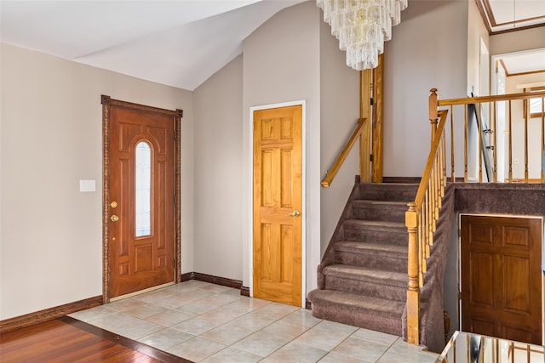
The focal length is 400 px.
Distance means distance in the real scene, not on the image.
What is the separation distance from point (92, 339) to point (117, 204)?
1605 millimetres

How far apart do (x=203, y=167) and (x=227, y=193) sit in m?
0.56

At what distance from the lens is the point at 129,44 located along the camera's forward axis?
13.8 ft

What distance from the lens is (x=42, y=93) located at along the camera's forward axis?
392cm

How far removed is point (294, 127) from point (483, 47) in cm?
343

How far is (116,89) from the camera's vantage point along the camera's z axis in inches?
180

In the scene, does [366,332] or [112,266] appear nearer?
[366,332]

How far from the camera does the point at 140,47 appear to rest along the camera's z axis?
14.2 feet

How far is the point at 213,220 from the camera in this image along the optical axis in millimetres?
5387

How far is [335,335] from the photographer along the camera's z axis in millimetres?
3523

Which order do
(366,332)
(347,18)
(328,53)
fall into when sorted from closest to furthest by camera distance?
(347,18) < (366,332) < (328,53)

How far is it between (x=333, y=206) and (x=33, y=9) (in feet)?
10.9

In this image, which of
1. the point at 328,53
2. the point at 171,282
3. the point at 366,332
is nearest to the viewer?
the point at 366,332

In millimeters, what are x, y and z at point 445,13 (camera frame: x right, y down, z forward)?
(2169, -2110, 4965)

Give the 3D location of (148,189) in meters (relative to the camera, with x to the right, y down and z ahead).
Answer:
(-1.55, 0.10, 4.97)

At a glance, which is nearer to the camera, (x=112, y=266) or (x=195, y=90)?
(x=112, y=266)

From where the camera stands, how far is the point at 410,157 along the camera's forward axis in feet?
17.3

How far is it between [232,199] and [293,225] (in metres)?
1.16

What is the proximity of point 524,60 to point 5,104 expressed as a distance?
24.0ft

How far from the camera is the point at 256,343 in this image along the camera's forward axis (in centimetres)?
334

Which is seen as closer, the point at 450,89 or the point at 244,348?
the point at 244,348

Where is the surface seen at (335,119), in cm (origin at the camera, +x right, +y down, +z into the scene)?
(73, -71, 455)

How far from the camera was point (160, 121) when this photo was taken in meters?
5.09
